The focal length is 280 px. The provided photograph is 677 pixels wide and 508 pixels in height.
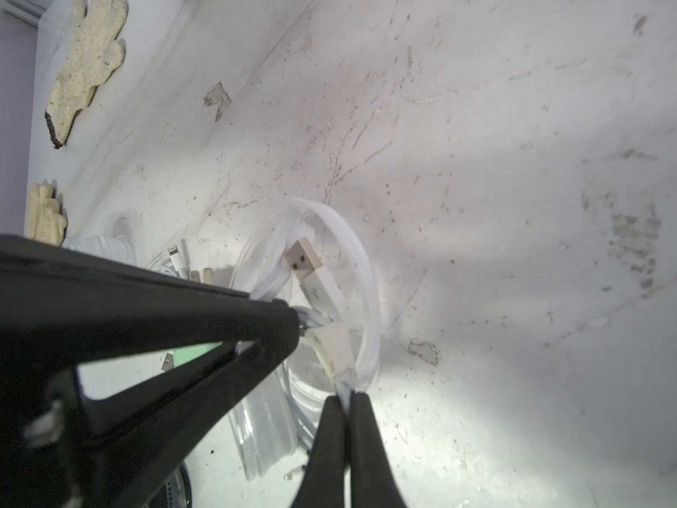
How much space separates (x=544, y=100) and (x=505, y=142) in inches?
0.74

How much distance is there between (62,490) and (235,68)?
23.1 centimetres

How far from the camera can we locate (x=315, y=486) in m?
0.062

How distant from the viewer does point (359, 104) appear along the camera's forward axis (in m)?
0.154

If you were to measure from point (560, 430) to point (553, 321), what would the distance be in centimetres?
3.7

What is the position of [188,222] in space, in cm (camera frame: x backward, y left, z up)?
(-23.4, 12.2, 2.4)

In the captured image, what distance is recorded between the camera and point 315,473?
0.065m

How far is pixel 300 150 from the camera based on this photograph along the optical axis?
0.573ft

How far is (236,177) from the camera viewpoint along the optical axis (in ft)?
0.673

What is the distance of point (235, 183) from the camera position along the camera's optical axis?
20.6 centimetres

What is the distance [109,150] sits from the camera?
12.70 inches

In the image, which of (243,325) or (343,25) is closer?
(243,325)

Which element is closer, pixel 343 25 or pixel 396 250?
pixel 396 250

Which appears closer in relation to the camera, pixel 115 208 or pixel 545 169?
pixel 545 169

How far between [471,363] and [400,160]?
0.092m

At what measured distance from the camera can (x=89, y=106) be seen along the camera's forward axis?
14.25 inches

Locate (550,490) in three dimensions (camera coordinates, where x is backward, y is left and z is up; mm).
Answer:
(-104, -78, -81)

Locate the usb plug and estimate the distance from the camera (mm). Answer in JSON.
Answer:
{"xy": [303, 259], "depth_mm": 110}
